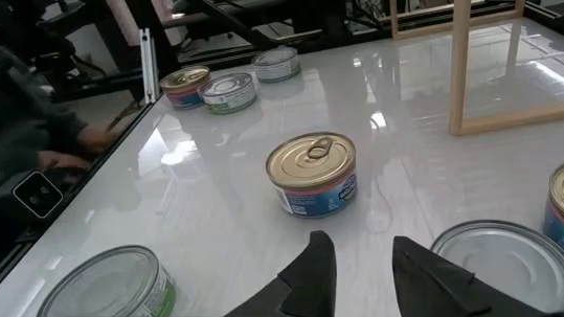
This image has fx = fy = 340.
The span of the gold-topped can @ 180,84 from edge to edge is 73 mm.
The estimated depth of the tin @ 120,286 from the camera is 247 mm.
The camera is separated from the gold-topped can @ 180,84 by 561 mm.
